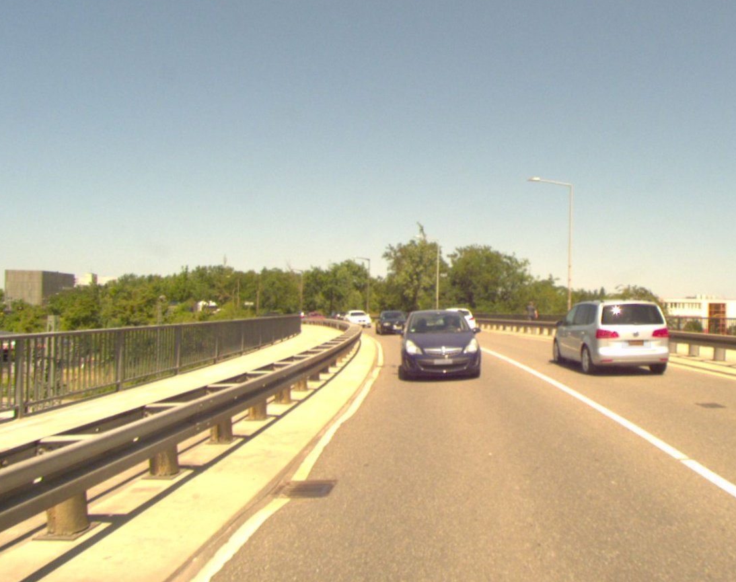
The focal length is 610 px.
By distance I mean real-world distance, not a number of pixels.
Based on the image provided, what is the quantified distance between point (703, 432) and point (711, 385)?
486cm

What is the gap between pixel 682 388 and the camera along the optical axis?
11.0m

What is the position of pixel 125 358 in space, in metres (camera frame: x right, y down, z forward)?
(-3.79, 1.10, 10.56)

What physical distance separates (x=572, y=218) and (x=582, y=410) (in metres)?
26.8

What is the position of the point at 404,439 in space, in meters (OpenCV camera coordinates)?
(0.51, 1.89, 7.75)

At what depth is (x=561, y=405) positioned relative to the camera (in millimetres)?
9666

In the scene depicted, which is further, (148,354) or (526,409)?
(148,354)

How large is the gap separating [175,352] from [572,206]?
26863 millimetres

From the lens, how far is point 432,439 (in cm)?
754

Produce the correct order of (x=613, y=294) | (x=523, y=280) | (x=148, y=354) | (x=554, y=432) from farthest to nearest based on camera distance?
(x=613, y=294) → (x=523, y=280) → (x=148, y=354) → (x=554, y=432)

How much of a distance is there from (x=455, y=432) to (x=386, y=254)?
67730 millimetres

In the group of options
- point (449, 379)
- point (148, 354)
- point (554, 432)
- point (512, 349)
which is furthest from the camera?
point (512, 349)

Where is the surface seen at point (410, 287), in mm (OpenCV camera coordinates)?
(5299, -385, 69179)

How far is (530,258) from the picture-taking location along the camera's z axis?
213ft

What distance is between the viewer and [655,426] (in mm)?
7802

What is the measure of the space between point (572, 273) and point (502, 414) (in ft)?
87.3

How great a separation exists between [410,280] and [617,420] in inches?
2414

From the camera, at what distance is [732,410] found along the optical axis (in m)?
8.56

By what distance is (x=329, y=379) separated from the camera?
43.3ft

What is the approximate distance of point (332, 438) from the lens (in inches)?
307

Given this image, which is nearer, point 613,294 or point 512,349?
point 512,349

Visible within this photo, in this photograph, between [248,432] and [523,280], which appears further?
[523,280]

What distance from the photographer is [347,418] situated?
938cm
